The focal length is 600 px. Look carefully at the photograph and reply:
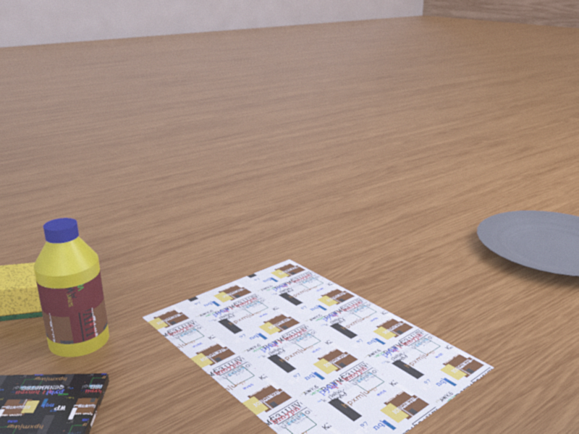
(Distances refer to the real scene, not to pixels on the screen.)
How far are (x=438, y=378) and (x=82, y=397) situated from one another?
0.32 meters

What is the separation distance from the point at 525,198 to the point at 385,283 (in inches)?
15.28

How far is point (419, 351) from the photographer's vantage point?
1.934ft

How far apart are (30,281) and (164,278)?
0.15 meters

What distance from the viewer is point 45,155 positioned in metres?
1.19

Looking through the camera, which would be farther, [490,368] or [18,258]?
[18,258]

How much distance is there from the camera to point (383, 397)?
528 mm

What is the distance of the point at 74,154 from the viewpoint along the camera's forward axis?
120.1cm

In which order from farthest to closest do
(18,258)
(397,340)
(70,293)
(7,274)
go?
(18,258) → (7,274) → (397,340) → (70,293)

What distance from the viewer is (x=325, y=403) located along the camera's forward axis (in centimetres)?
52.1

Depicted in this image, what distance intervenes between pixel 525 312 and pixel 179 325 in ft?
1.23

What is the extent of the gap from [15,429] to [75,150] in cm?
84.0

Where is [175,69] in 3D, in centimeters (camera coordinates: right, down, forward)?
(-41.3, -53.6, 216.8)

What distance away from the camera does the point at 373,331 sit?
2.041 ft

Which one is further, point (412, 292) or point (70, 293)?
point (412, 292)

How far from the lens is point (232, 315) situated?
0.65 metres

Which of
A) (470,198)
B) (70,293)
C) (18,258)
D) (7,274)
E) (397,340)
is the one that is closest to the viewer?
(70,293)

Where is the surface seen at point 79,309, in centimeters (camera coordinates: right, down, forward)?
(-19.9, 8.7, 56.7)

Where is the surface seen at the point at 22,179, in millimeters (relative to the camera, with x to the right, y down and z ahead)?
(-474, -66, 1061)

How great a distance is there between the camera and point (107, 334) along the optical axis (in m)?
0.61

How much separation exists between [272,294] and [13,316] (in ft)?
0.92

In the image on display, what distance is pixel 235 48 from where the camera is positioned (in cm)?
270.0
